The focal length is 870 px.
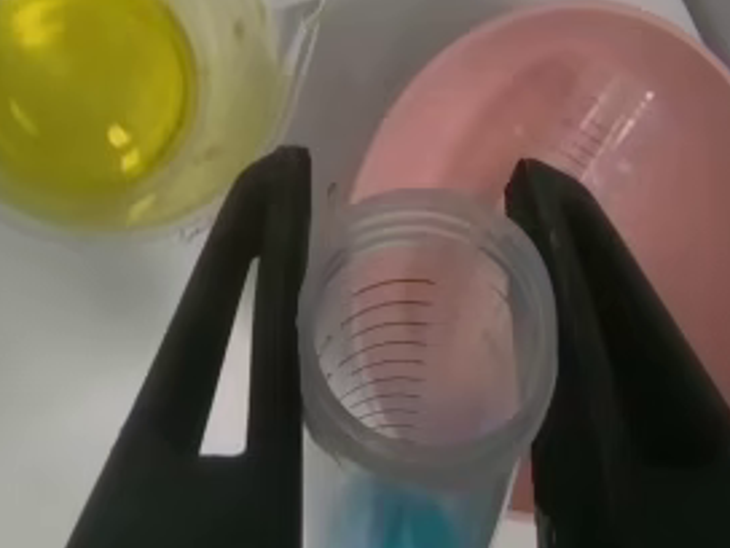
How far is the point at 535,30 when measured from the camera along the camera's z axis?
0.796ft

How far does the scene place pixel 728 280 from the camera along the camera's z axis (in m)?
0.29

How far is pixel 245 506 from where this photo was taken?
0.243ft

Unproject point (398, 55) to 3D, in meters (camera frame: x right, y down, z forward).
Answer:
(0.011, -0.076, 0.300)

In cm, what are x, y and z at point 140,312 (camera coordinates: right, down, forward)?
(-7.2, 1.2, 27.8)

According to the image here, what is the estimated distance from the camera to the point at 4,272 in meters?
0.26

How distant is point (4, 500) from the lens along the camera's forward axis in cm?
27.1

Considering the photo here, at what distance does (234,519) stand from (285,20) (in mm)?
234

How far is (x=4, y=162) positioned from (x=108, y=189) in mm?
32

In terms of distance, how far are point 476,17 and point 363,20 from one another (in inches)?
1.72

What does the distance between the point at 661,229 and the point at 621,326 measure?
0.733ft

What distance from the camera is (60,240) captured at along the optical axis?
0.27 meters

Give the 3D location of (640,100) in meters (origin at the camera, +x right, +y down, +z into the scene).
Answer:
(0.087, -0.055, 0.277)

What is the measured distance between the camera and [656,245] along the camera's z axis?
30.6 centimetres

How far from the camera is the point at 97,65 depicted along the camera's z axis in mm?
260

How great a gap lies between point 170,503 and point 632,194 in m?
0.26

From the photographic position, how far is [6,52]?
9.91 inches

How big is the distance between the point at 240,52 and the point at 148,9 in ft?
0.10
